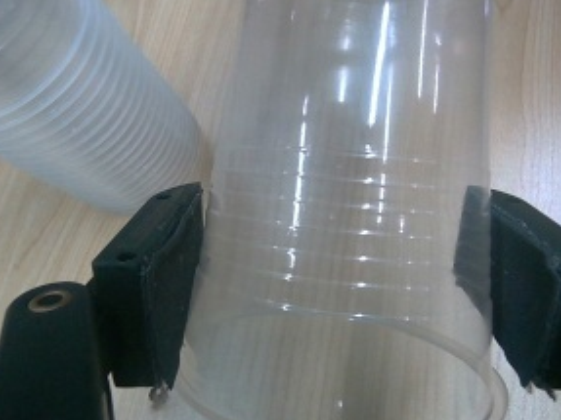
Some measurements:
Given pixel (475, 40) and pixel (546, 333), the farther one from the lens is pixel (475, 40).
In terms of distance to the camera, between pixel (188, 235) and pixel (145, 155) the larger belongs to pixel (145, 155).
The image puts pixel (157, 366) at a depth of 0.076 m.
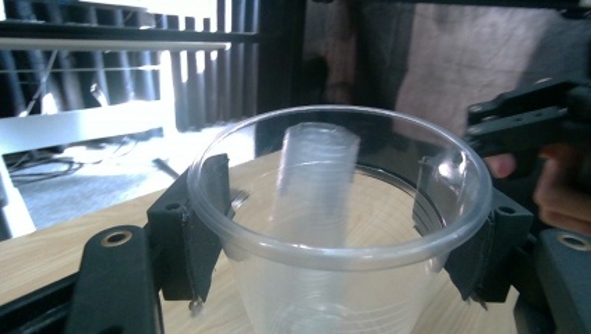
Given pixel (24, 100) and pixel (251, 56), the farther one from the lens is pixel (251, 56).
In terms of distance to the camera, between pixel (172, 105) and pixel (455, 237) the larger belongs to pixel (172, 105).
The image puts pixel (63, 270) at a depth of 0.311 m.
